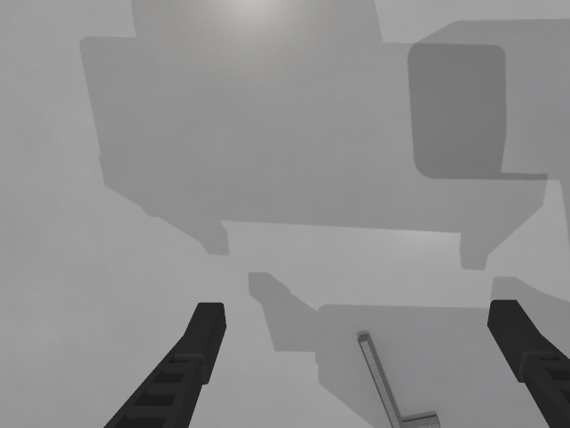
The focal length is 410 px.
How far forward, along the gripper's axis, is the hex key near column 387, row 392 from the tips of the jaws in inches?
Around 0.8 inches

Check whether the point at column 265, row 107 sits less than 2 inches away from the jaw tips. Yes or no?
No

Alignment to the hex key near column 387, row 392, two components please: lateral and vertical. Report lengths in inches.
Right: 0.7 inches and down: 2.2 inches

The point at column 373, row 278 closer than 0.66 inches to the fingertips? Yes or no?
No

